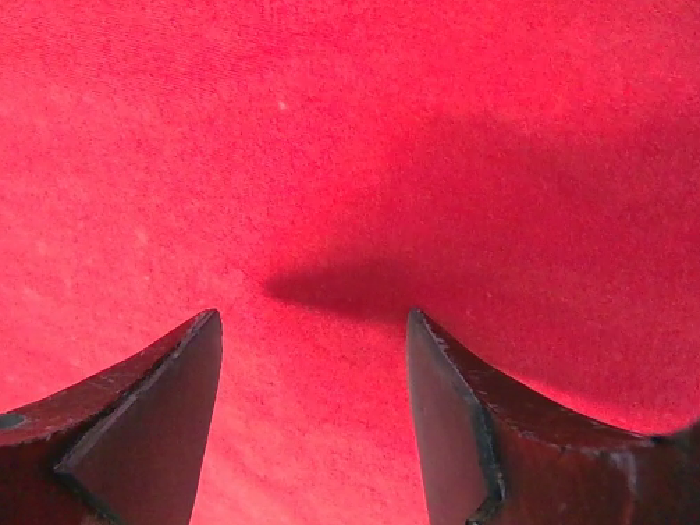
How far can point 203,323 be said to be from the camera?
0.428 feet

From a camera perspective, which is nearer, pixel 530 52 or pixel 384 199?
pixel 530 52

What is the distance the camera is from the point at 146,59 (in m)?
0.140

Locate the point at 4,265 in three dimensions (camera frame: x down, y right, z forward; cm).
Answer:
(0.1, -12.6, 19.4)

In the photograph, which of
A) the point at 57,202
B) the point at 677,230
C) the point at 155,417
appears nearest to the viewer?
the point at 155,417

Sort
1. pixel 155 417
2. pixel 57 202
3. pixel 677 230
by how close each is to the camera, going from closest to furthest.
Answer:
pixel 155 417
pixel 677 230
pixel 57 202

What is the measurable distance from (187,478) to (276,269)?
0.206ft

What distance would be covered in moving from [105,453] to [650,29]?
0.119m

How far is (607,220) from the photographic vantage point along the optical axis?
124mm

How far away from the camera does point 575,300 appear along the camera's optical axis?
0.443 feet

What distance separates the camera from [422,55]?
0.392 feet

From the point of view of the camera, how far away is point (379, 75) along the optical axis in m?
0.124

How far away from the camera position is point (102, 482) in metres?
0.073

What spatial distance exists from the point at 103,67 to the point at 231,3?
44mm

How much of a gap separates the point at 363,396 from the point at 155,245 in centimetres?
8.0

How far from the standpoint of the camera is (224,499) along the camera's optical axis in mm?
214

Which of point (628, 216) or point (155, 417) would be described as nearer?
point (155, 417)

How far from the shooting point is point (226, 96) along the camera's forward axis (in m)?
0.139

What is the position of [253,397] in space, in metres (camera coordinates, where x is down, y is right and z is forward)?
(0.046, -0.033, 0.185)

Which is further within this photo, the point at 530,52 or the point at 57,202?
the point at 57,202

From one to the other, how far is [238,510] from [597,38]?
200 mm

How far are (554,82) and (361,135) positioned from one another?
0.145 ft

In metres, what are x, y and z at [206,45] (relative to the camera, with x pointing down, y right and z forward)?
(-0.054, -0.036, 0.134)
